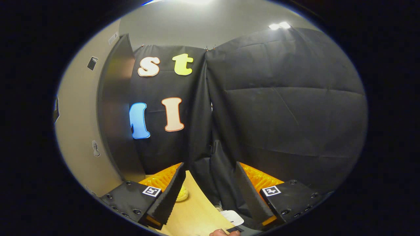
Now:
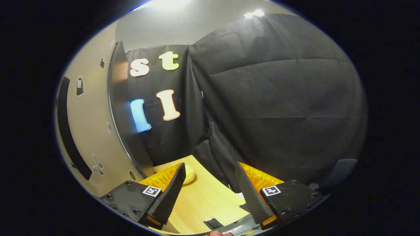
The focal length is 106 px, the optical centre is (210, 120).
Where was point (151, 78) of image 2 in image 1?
[159, 81]
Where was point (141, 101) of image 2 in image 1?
[144, 105]
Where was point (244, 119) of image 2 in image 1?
[254, 147]
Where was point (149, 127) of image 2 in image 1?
[148, 135]
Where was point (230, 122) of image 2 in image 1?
[236, 146]
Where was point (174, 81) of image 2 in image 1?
[184, 88]
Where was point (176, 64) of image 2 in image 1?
[189, 69]
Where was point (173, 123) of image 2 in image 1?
[175, 135]
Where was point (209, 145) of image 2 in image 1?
[209, 163]
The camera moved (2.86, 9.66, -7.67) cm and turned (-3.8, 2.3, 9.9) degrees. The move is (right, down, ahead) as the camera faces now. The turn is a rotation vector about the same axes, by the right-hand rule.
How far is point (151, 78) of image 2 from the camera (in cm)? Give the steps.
Same point in image 1: (159, 81)
Lens distortion: too large to triangulate
Estimated depth ≈ 72.9 cm
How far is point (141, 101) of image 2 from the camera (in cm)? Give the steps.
Same point in image 1: (144, 105)
Lens distortion: too large to triangulate
Estimated depth ≈ 67.8 cm
